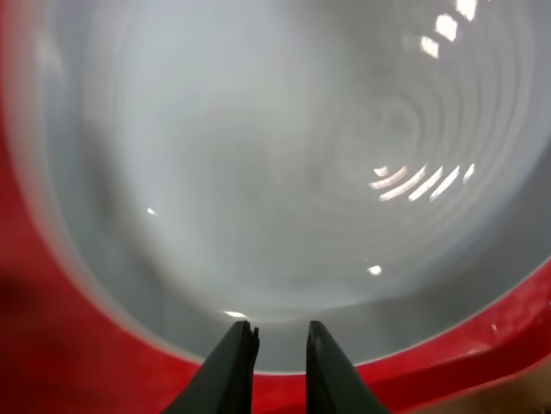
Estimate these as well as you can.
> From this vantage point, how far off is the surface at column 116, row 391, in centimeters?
14.9 centimeters
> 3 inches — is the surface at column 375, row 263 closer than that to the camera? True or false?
False
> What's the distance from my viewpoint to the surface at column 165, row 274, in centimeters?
12.4 centimeters
